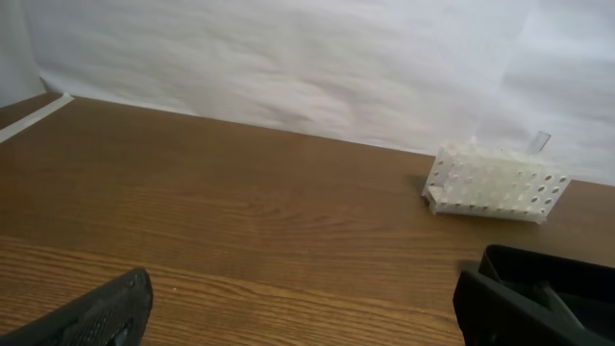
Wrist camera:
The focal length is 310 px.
Along the direction of approach, how far does the tray @ (548, 279) lie ahead of the tips? No need to be exact. Say it as you would aloud. Twenty centimetres.
Relative to where the hand is now, is the rack @ (495, 181) left or right? Right.
How far ahead of your fingertips is the rack @ (495, 181), counting only the way the gripper faces? No need to be exact. Say it as you would aloud. Thirty-four centimetres.
Check whether the tray @ (548, 279) lies right of the TCP. (Y/N) Y.
